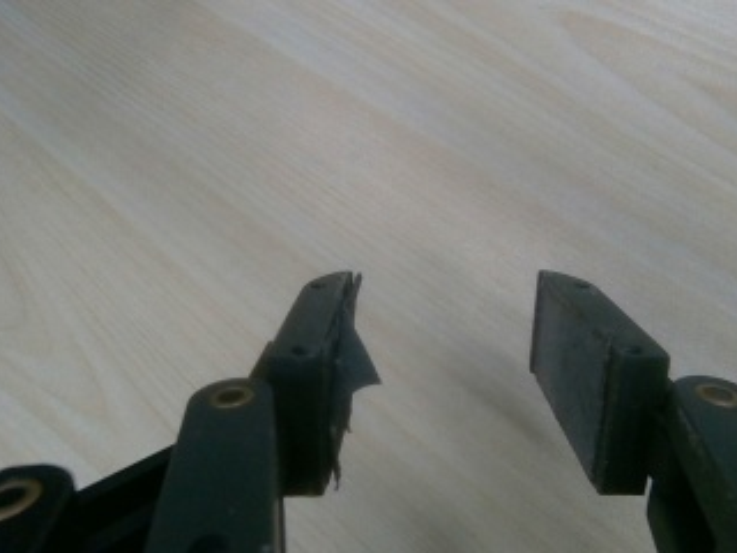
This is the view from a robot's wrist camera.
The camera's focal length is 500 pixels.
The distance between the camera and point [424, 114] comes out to seventeen centimetres.
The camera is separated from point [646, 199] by fourteen centimetres.
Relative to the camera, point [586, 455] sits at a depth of eight centimetres.
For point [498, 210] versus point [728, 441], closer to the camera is point [728, 441].
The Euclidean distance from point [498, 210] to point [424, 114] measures four centimetres.
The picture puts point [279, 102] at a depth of eighteen centimetres.
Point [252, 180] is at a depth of seventeen centimetres.
